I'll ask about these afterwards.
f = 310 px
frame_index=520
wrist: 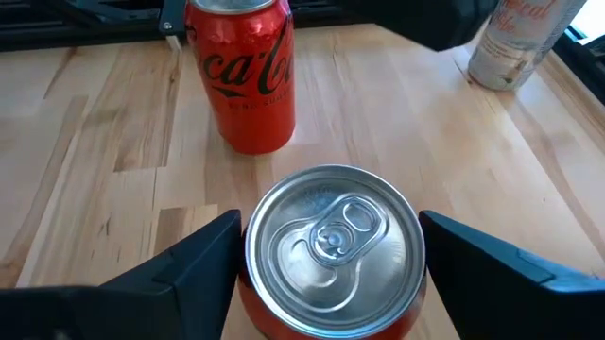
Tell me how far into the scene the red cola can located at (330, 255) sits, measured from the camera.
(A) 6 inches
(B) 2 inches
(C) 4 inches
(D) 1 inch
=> (C)
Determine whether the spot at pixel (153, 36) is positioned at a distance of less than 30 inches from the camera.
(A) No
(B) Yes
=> (B)
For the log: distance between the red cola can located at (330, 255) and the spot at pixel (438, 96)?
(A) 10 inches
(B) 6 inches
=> (A)
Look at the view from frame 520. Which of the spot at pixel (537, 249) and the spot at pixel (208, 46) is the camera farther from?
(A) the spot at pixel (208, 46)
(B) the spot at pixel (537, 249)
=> (B)
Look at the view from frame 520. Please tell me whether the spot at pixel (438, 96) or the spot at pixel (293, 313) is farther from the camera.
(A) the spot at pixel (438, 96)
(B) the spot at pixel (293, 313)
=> (A)
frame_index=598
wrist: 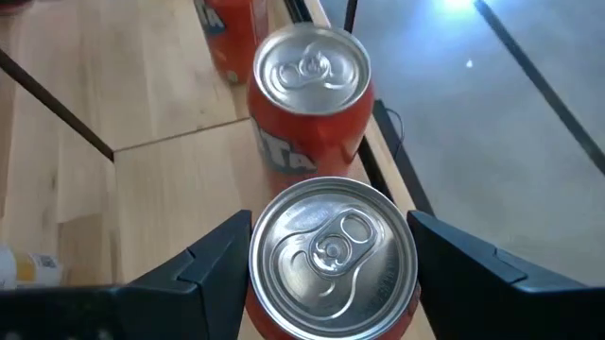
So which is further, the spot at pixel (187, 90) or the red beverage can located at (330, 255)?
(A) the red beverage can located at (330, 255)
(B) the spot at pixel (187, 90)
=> (B)
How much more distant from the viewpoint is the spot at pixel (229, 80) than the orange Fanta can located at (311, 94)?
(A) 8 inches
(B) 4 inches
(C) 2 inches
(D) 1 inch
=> (A)
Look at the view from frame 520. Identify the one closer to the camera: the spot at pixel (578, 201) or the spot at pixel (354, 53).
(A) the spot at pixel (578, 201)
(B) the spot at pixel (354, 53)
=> (A)
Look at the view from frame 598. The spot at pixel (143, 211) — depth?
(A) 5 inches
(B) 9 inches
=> (B)
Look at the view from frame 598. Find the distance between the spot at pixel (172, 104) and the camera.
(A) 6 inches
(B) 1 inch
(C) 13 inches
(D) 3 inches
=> (C)
